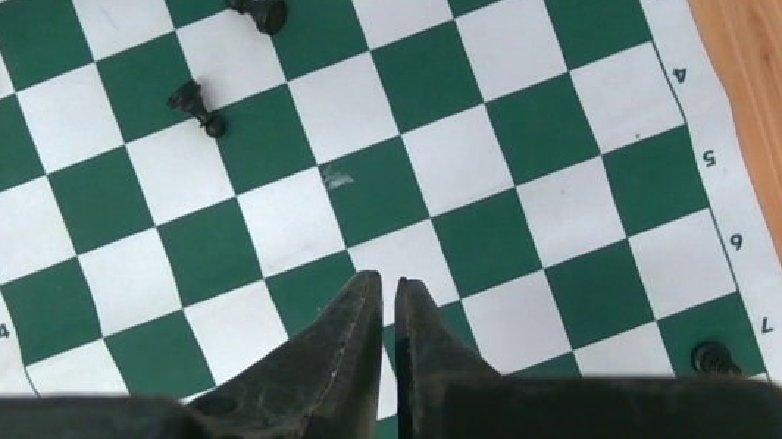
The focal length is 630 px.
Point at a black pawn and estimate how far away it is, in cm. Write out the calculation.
Pixel: (265, 9)
Endpoints: (226, 6), (285, 18)
Size in the image = √((285 - 226)² + (18 - 6)²) = 60 px
Actual size ≈ 2.5 cm
Distance from the camera = focal length × actual size / size in the image = 630 × 2.5 / 60 = 26.2 cm
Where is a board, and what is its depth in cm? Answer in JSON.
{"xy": [476, 146], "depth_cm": 26.2}
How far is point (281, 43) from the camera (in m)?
0.26
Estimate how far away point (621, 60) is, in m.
0.26
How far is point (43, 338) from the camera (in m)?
0.27
